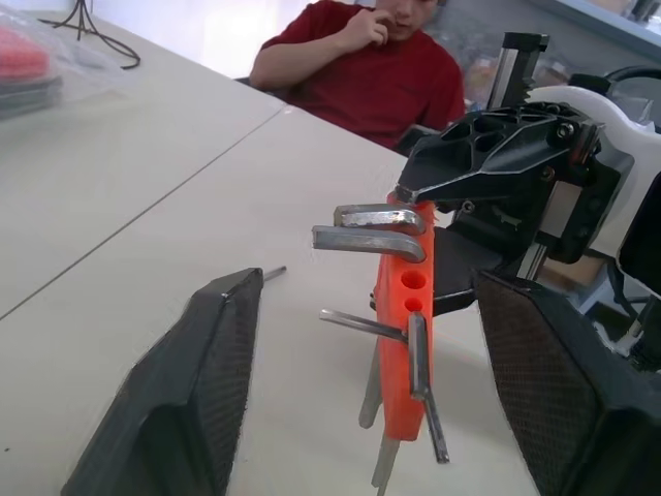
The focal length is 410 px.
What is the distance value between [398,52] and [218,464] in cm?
99.7

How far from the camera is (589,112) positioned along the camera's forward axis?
144 mm

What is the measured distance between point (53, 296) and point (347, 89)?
83.2cm

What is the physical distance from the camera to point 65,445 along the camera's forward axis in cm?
18.5

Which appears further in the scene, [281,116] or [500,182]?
[281,116]

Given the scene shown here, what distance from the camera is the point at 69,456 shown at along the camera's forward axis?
0.601 ft

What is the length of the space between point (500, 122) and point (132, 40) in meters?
0.74

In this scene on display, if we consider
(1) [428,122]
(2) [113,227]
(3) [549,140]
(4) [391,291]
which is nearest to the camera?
(4) [391,291]

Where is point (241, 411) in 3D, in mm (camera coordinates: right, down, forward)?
(-17, 31, 79)

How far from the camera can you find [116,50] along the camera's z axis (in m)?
0.61

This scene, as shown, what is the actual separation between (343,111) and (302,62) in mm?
141

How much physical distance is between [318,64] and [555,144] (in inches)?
34.45

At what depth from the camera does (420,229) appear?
10.0 cm

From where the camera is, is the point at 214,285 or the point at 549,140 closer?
the point at 214,285

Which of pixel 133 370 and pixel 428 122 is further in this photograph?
pixel 428 122

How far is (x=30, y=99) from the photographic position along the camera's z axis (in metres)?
0.39

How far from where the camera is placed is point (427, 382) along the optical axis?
0.09 meters

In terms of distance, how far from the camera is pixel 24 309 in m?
0.23

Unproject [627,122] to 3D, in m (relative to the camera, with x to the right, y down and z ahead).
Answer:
(0.104, -0.045, 0.139)

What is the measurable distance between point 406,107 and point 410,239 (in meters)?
0.92

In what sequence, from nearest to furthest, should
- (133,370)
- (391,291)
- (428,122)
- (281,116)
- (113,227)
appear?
(133,370) → (391,291) → (113,227) → (281,116) → (428,122)

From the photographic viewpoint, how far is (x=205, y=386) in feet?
0.20

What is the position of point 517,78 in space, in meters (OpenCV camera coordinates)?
(0.065, -0.060, 0.139)
